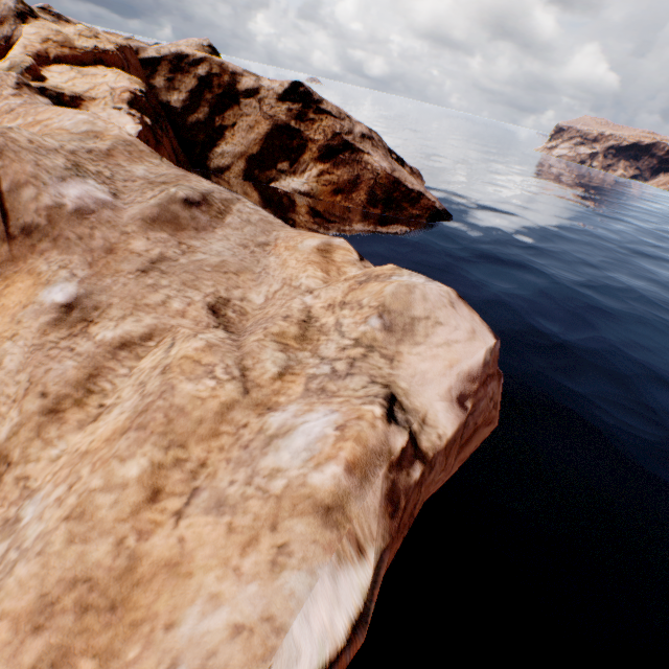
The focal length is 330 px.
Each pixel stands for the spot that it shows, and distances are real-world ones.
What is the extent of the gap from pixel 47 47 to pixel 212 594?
122ft

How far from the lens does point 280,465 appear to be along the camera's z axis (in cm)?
444

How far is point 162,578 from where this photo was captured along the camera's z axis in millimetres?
3908

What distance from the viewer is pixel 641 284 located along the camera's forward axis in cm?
3481

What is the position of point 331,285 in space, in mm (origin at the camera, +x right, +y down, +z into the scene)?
(-66, -1223, 8414)

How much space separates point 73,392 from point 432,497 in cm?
1145

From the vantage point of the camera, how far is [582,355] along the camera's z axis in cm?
2183

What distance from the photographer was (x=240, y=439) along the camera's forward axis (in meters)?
5.04

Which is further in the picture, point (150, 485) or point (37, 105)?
point (37, 105)

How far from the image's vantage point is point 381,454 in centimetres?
448

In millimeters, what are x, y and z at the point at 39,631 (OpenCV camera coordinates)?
(-3240, 3263, 3670)

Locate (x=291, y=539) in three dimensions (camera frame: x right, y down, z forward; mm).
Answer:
(-492, 2329, 3793)

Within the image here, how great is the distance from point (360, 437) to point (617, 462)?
1708 cm

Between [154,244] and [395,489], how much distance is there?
27.0ft

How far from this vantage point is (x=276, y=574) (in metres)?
3.61

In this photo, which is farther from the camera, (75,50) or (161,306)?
(75,50)

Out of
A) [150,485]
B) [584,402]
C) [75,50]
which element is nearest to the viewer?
[150,485]

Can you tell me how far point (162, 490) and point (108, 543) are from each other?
79 centimetres

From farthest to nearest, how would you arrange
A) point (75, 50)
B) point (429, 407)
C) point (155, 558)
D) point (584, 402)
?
point (75, 50) > point (584, 402) > point (429, 407) > point (155, 558)

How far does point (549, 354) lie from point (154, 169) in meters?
23.0

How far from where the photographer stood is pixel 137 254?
8.41 m

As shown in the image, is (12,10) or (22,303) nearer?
(22,303)

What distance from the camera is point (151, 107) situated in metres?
25.4
